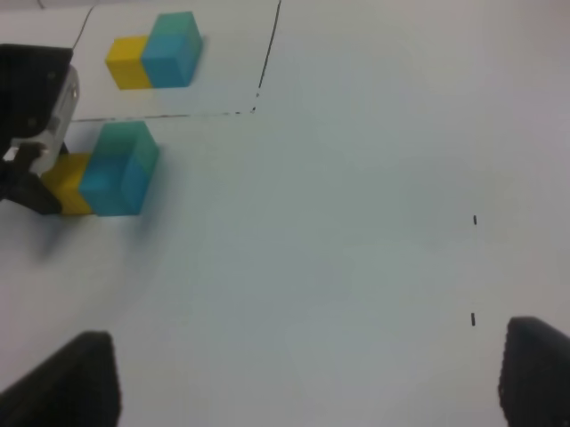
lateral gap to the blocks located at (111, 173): left: 143 mm
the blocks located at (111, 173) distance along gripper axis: 353 mm
